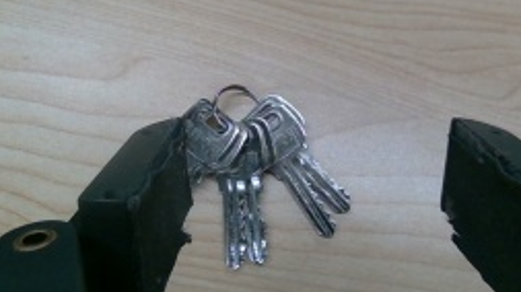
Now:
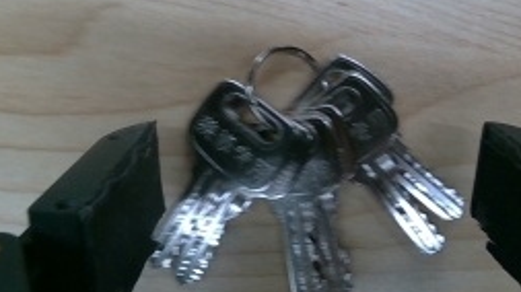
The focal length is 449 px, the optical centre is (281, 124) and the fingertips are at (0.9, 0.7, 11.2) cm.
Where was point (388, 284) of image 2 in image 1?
[294, 260]
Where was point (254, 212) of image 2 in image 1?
[205, 190]
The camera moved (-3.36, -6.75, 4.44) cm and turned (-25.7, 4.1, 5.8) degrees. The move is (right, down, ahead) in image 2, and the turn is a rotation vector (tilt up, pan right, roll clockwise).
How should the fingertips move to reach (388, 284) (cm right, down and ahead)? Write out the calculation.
Same point in image 1: (294, 260)
Lens distortion: small
Without the rotation = (294, 260) rotated by (25.7, -4.1, -5.8) degrees = (265, 54)
Parallax in y = 54 − 284 = -230 px
Pixels from centre = 54 − 124 = -70 px
Depth = (focal length × move down − pixels from centre × move ahead) ÷ parallax = (449 × (-6.75) − (-70) × 4.44) ÷ (-230) = (-3030.75 − (-310.8)) ÷ (-230) = -2719.95 ÷ (-230) = 11.8 cm
Right of the camera = (x − centre x) × depth ÷ focal length = (388 − 281) × 11.8 ÷ 449 = 2.8 cm
Down from the camera = (y − centre y) × depth ÷ focal length = (284 − 124) × 11.8 ÷ 449 = 4.2 cm
Offset = (right, down, depth) − fingertips = (2.8, 4.2, 11.8) − (0.9, 0.7, 11.2) = (1.9, 3.5, 0.6) cm
Would closing now pinch that exact spot? no
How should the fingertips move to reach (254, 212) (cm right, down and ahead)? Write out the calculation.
Same point in image 1: (205, 190)
Lens distortion: small
Without the rotation = (205, 190) rotated by (25.7, -4.1, -5.8) degrees = (165, -7)
Parallax in y = -7 − 212 = -219 px
Pixels from centre = -7 − 124 = -131 px
Depth = (focal length × move down − pixels from centre × move ahead) ÷ parallax = (449 × (-6.75) − (-131) × 4.44) ÷ (-219) = (-3030.75 − (-581.64)) ÷ (-219) = -2449.11 ÷ (-219) = 11.2 cm
Right of the camera = (x − centre x) × depth ÷ focal length = (254 − 281) × 11.2 ÷ 449 = -0.7 cm
Down from the camera = (y − centre y) × depth ÷ focal length = (212 − 124) × 11.2 ÷ 449 = 2.2 cm
Offset = (right, down, depth) − fingertips = (-0.7, 2.2, 11.2) − (0.9, 0.7, 11.2) = (-1.6, 1.5, 0.0) cm
Would closing now pinch that exact spot? maybe
